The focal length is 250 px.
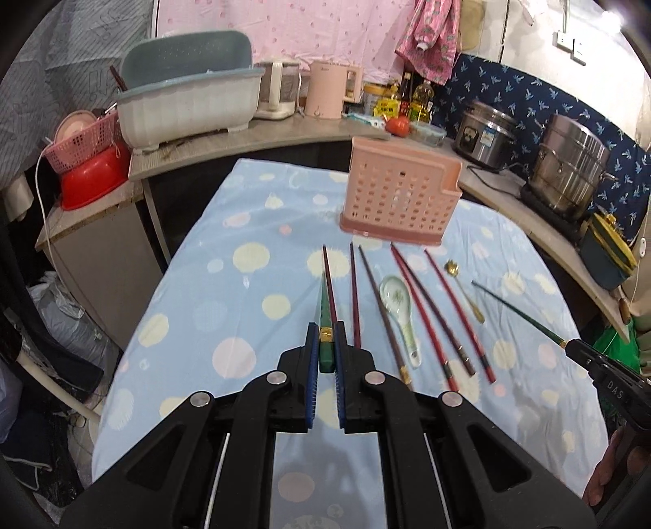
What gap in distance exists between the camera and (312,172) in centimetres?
51.5

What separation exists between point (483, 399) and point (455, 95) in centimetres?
139.2

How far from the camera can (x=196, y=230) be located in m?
0.36

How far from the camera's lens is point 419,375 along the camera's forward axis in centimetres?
24.3

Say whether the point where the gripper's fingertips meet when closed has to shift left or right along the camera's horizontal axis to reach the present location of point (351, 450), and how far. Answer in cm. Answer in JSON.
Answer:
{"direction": "right", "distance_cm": 2.3}

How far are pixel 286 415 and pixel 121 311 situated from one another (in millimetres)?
853

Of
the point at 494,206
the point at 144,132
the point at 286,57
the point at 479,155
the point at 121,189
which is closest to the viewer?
the point at 144,132

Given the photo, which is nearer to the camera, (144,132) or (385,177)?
(385,177)

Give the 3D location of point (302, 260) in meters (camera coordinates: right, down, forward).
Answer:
(-0.034, -0.006, 0.351)

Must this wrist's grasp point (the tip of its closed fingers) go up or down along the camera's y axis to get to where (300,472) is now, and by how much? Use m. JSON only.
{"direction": "down", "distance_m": 0.142}

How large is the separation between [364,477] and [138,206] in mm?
680

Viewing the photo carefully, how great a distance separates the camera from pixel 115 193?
1.523 ft

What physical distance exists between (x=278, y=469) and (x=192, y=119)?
0.69 meters

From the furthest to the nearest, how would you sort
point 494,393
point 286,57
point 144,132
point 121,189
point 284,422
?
1. point 286,57
2. point 121,189
3. point 144,132
4. point 494,393
5. point 284,422

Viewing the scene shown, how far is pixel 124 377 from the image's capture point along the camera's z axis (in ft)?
0.60

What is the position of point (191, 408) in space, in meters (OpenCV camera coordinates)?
(-0.038, 0.041, 0.054)

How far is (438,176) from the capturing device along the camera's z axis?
329 millimetres

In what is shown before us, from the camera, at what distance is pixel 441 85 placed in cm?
100.7

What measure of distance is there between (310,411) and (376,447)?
0.18 m

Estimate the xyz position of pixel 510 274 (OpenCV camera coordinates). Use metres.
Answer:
(0.346, 0.019, 0.379)

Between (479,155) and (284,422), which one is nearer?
(284,422)

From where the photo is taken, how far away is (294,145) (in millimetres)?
629

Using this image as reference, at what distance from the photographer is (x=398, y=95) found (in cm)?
89.6

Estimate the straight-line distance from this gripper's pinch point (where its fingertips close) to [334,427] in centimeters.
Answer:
13.2

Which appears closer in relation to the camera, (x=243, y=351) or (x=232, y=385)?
(x=232, y=385)

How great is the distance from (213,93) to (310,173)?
0.34 m

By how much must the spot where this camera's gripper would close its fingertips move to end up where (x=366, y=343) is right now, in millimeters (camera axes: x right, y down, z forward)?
(45, 54, 138)
